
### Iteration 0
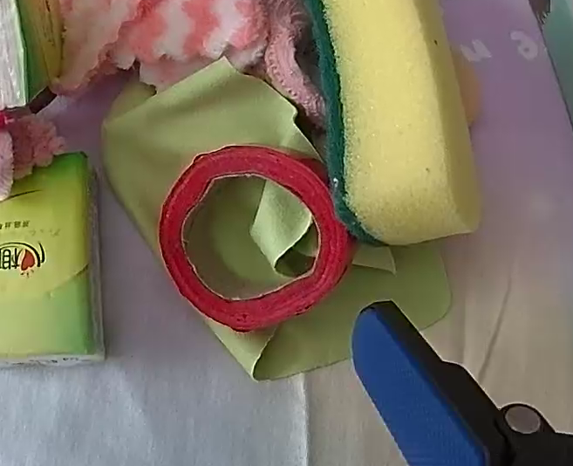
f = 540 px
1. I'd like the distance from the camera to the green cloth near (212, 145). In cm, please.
16.3
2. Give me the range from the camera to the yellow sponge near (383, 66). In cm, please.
12.8
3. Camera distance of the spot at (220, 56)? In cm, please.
16.1
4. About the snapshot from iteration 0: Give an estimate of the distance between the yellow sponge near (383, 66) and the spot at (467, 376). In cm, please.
7.5

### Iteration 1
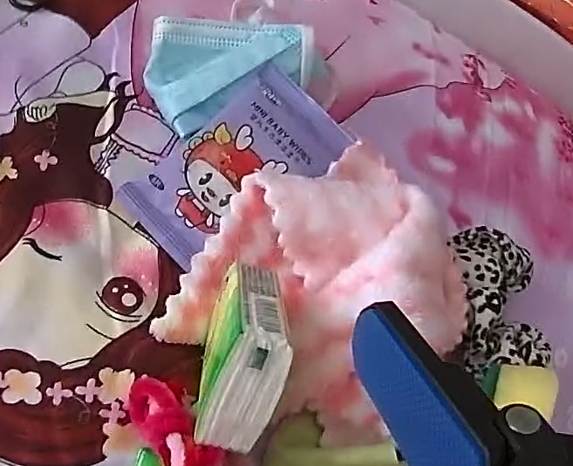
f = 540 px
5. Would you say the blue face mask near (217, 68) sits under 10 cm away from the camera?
no
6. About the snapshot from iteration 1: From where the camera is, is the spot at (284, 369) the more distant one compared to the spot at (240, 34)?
no
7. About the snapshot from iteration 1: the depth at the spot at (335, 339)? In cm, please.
21.5
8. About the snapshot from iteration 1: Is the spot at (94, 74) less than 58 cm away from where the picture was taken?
yes
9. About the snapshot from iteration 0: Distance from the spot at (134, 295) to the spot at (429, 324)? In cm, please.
10.2
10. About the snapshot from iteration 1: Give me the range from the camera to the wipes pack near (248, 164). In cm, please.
25.2
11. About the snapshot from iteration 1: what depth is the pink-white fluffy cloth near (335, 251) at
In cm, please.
23.7
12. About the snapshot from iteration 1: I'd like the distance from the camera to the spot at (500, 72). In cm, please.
40.0
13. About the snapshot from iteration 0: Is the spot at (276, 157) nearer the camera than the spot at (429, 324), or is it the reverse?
spot at (276, 157)
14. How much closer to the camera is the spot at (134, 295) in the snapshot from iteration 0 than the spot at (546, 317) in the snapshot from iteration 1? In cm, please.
14.2
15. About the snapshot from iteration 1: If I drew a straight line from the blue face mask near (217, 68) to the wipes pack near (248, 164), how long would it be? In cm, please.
5.6
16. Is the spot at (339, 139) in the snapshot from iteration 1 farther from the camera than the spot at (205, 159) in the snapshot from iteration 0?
yes
